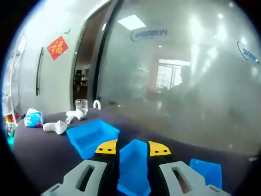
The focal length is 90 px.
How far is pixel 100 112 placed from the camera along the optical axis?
1.800 feet

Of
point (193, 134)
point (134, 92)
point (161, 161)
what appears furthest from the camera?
point (134, 92)

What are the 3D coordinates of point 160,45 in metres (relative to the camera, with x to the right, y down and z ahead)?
(0.125, -0.274, 0.353)

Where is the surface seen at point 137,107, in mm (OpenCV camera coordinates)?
(11, 37, 476)

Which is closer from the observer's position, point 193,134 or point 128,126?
point 193,134

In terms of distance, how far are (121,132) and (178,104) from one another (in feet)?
0.930

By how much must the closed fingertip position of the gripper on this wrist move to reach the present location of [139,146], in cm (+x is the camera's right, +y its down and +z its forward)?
(0.1, 8.6, 11.5)

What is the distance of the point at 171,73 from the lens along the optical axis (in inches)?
13.68

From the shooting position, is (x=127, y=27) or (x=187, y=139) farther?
(x=127, y=27)

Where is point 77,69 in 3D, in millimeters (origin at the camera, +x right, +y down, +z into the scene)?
(-993, -542, 1192)

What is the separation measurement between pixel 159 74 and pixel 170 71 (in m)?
0.057

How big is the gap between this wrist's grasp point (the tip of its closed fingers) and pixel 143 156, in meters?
0.163

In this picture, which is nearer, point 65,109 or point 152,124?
point 152,124

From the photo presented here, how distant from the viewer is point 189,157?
0.732ft

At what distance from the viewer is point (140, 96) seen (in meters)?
0.455

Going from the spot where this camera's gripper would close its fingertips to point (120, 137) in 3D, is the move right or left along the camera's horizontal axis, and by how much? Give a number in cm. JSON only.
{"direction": "left", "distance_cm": 7.1}

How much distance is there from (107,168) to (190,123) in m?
0.382

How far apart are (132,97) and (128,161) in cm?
34.4

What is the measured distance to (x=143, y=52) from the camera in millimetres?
410

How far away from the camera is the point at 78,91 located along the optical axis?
1.310m

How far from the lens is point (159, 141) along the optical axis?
0.338 metres

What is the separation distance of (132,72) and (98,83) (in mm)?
340

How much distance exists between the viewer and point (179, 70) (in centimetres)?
32.6

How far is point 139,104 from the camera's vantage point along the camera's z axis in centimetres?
46.5

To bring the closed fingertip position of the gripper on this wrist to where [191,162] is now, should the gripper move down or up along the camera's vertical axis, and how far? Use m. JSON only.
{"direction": "down", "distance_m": 0.115}

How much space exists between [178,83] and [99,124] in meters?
0.377

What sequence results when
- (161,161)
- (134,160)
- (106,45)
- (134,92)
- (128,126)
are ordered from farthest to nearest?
1. (106,45)
2. (134,92)
3. (128,126)
4. (134,160)
5. (161,161)
